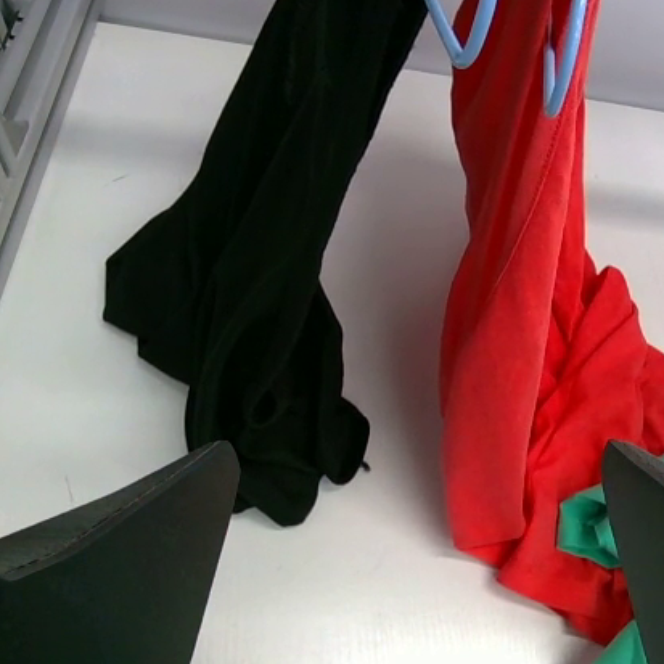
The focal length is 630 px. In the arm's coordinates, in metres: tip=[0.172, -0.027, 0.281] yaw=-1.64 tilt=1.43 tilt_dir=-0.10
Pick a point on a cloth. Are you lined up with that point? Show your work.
Cloth: pixel (219, 295)
Going straight down, the gripper lands at: (337, 637)
Offset right in the image: about -0.087 m
Offset up in the image: about 0.166 m
Image right, in the arm's axes = (cos(yaw), sin(yaw)) = (cos(-1.64), sin(-1.64)) = (-0.069, -0.998)
Image up, in the arm's axes = (-sin(yaw), cos(yaw)) = (0.998, -0.069)
Move = offset right * image right + offset up * image up = -0.087 * (-0.069, -0.998) + 0.166 * (0.998, -0.069) = (0.172, 0.075) m
New position = tip + move = (0.172, -0.027) + (0.172, 0.075) = (0.344, 0.048) m
Length of the move = sqrt(0.172^2 + 0.075^2) = 0.188 m
Lined up (within 0.02 m)? 0.188 >= 0.02, so no
